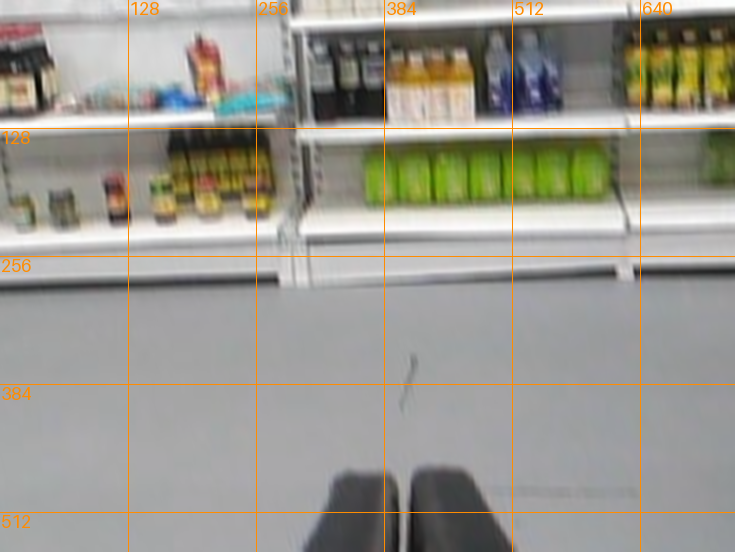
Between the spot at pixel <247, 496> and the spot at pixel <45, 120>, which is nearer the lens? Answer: the spot at pixel <247, 496>
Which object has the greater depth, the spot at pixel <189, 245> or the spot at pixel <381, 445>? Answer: the spot at pixel <189, 245>
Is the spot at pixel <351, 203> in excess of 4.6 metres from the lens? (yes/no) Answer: no
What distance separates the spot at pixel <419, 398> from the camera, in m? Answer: approximately 2.39 metres
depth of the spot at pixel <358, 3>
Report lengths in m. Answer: approximately 2.99 metres
